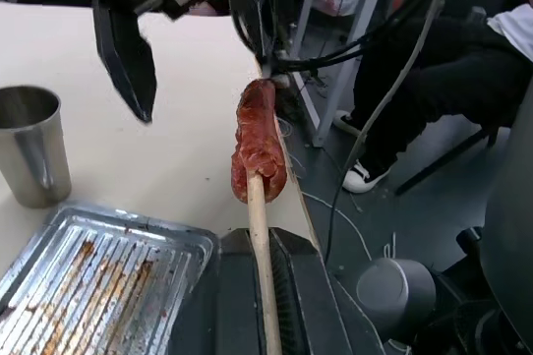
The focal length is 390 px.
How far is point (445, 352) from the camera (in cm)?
39.9
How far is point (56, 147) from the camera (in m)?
0.324
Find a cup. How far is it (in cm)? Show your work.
Location: (21, 143)
Endpoints: (3, 88), (65, 198)
Span in the image = √((65 - 3)² + (198 - 88)²) = 126 px
Real span ≈ 10.6 cm
Distance = focal length · real span / span in the image = 390 · 10.6 / 126 = 32.8 cm
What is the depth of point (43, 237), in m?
0.317
